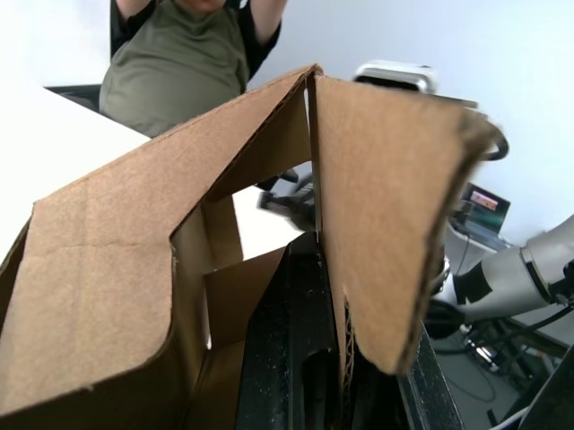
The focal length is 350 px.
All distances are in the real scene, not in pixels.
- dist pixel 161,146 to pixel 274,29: 103.6 cm.
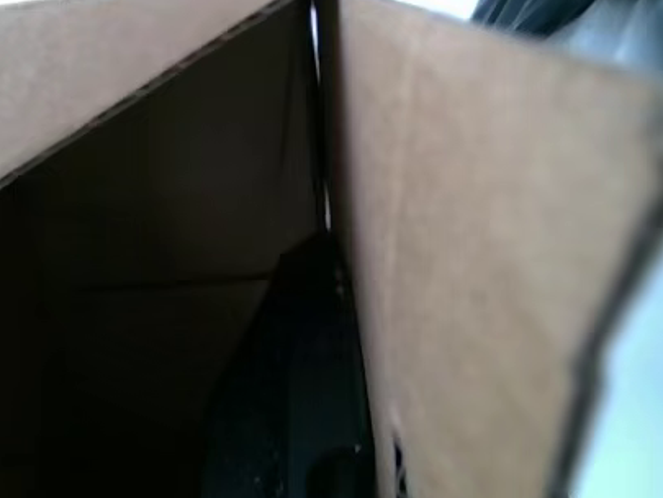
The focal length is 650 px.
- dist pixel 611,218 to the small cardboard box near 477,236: 2.6 cm.
